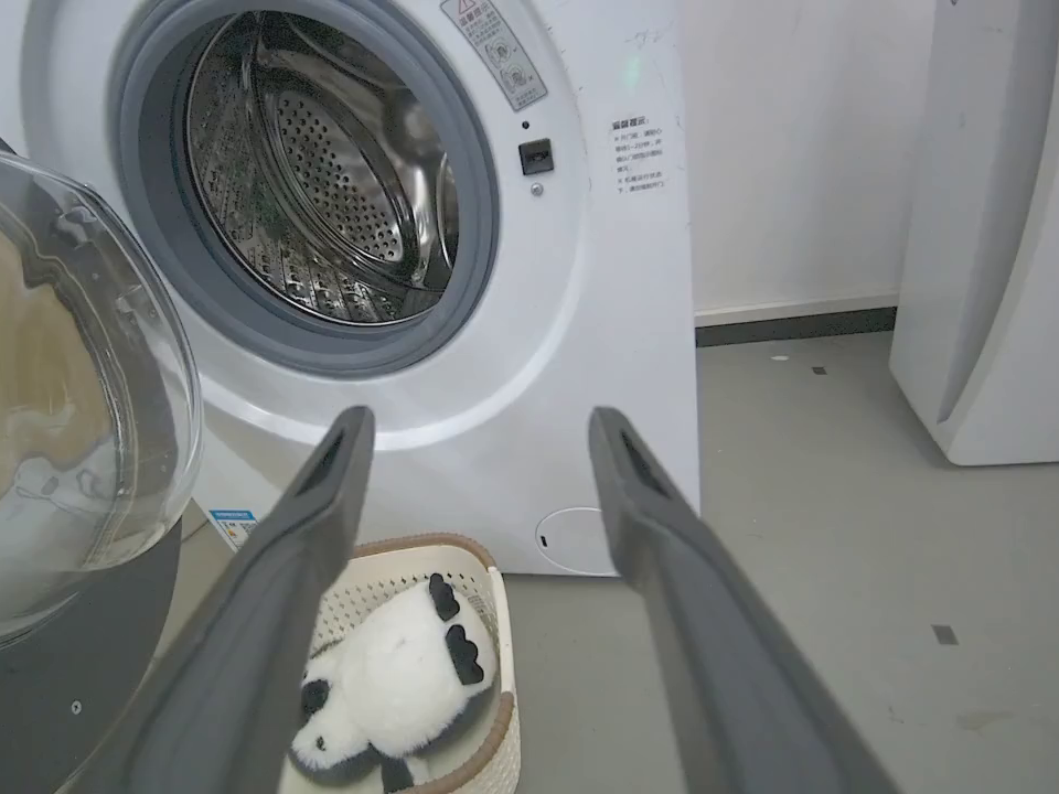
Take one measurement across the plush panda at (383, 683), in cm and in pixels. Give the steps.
Physical size ≈ 13.9 cm
Edge pixels: (336, 645), (453, 739)
Size in the image = √((453 − 336)² + (739 − 645)²) = 150 px
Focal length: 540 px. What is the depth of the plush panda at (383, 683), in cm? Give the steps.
Depth = focal length × physical size / size in the image = 540 × 13.9 / 150 = 50.0 cm
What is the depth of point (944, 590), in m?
0.529
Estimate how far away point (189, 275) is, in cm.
51.6
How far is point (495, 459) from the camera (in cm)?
53.7
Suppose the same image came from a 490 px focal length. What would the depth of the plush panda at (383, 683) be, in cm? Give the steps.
Depth = focal length × physical size / size in the image = 490 × 13.9 / 150 = 45.4 cm
